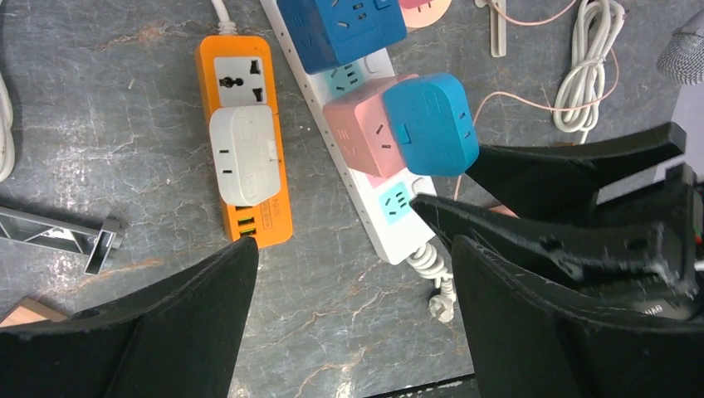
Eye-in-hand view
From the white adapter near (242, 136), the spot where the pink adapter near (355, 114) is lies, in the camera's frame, 7.1 cm to the right, 1.8 cm up and 1.7 cm forward.
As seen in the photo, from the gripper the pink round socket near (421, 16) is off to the right.
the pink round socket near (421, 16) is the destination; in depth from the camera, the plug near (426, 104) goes farther
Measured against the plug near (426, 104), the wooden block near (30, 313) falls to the left in the image.
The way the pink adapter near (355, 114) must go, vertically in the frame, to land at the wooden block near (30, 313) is down.
